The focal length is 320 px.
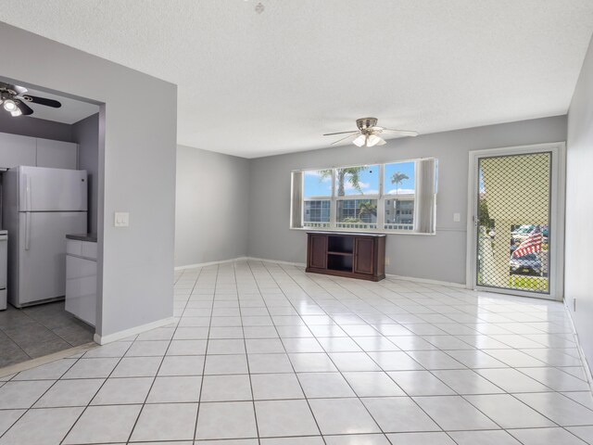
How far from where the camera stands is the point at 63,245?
4.02 m

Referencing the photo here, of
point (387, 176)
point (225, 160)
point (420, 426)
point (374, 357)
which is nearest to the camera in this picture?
point (420, 426)

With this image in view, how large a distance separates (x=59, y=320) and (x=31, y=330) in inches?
11.7

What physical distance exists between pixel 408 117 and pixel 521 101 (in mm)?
1254

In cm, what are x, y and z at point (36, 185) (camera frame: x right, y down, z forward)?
(-301, -42, 376)

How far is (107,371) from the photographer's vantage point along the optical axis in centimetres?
226

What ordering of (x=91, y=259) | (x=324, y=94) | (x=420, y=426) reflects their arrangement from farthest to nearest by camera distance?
(x=324, y=94), (x=91, y=259), (x=420, y=426)

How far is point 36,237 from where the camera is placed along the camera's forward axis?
12.4 ft

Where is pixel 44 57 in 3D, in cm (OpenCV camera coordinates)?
(-187, -122, 240)

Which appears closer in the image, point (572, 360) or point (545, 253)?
point (572, 360)

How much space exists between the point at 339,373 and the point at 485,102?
3450mm

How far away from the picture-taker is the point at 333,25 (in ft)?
7.47

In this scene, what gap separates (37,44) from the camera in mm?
2365

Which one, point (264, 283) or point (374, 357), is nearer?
point (374, 357)

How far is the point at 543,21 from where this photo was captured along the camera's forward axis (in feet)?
7.30

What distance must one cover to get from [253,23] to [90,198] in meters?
3.36

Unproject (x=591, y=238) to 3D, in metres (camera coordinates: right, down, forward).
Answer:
(2.04, 0.11, 2.24)

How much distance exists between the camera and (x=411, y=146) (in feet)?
18.0

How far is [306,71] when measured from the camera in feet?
9.91

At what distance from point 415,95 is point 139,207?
10.1ft

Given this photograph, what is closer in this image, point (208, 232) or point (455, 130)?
point (455, 130)

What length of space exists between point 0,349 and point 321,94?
3.71 m

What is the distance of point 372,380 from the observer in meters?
2.18
